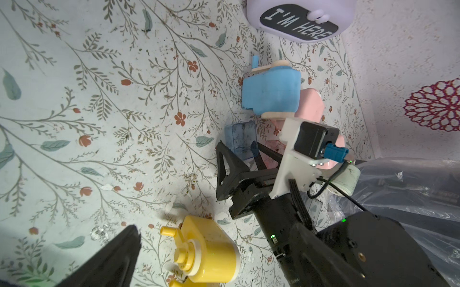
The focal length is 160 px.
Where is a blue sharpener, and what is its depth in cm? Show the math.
Position in the image: (271, 94)
Edge pixels: (242, 84), (300, 93)
Size in the image = sqrt((300 - 242)^2 + (93 - 84)^2) = 59 px
Physical size ≈ 9.0 cm
Distance = focal length * physical size / size in the image = 160 * 9.0 / 59 = 24.4 cm
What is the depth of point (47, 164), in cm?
17.3
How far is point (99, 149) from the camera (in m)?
0.194
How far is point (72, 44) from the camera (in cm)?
17.2
